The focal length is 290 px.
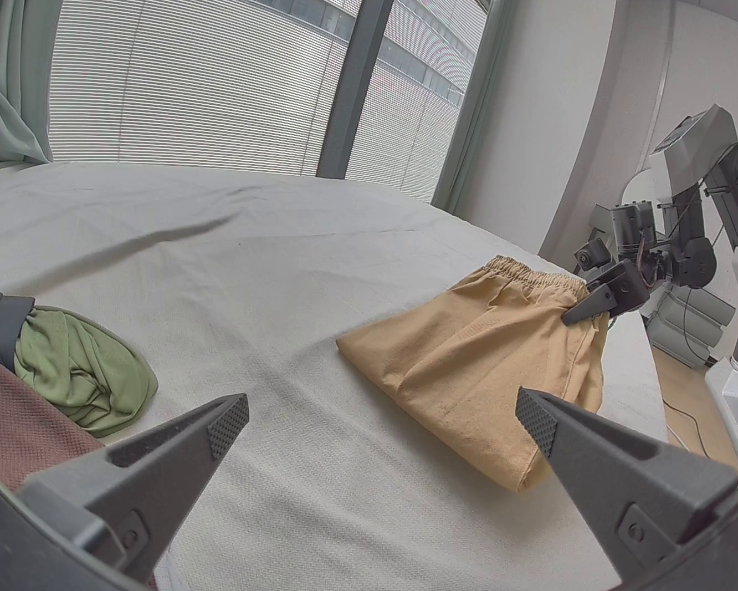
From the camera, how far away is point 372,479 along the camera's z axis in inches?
8.55

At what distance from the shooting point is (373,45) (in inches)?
42.90

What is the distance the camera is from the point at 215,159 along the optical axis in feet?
3.38

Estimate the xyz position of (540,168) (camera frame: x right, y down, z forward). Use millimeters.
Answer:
(1205, -853, 1679)

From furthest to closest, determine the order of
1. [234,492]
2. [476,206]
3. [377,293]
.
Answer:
1. [476,206]
2. [377,293]
3. [234,492]

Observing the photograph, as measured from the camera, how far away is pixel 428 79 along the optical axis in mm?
1471

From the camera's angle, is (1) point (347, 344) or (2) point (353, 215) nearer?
(1) point (347, 344)

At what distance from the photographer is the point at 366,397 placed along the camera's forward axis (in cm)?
29.1

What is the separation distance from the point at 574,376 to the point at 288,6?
1516mm

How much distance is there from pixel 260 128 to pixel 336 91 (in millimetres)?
471

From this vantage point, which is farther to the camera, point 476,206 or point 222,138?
point 476,206

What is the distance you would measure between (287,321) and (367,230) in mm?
453

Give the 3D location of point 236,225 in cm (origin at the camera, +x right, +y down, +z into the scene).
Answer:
(-27.2, -13.6, 54.2)

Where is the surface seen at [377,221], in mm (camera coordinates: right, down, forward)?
(26, -226, 858)

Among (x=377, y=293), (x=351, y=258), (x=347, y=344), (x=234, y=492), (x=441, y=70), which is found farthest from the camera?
(x=441, y=70)

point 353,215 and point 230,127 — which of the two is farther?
point 230,127

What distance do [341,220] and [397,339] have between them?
52.6cm

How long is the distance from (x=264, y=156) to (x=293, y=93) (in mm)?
326

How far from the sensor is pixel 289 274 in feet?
1.47

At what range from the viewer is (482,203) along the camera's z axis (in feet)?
6.58

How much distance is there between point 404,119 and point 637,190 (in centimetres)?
205.6

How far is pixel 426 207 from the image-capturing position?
1.29m

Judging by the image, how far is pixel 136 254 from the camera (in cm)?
35.4
